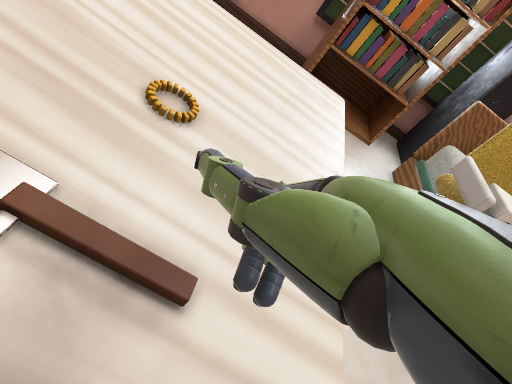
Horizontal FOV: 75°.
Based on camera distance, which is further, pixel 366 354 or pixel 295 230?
pixel 366 354

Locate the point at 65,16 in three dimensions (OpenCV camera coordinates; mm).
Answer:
(-221, -204, 386)

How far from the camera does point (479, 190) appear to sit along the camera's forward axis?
4.192 ft

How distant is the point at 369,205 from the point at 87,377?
190mm

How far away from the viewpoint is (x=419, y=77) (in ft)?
8.334

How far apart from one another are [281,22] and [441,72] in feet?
4.796

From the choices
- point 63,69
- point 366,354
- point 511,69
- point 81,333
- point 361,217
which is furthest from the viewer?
point 511,69

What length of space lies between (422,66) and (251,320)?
2.751 meters

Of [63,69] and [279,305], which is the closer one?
[279,305]

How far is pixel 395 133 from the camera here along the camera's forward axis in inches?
134.48

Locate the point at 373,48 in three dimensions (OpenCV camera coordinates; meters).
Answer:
(0.877, -1.071, 2.485)

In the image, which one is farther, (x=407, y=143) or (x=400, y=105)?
(x=407, y=143)

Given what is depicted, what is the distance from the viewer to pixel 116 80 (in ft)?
1.197

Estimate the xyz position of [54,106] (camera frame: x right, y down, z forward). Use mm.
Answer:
(-180, -76, 297)

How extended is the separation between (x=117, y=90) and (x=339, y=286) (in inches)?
13.72

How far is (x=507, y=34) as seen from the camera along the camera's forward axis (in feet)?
8.926

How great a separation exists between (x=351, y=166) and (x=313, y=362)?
231.1 centimetres

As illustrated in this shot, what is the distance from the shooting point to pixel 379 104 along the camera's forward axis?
3160mm

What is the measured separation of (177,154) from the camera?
1.131ft

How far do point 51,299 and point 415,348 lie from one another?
0.214 metres

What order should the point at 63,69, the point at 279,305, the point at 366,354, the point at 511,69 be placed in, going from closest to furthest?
the point at 279,305
the point at 63,69
the point at 366,354
the point at 511,69

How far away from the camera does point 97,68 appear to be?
14.18 inches

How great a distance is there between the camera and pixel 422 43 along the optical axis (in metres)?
2.398
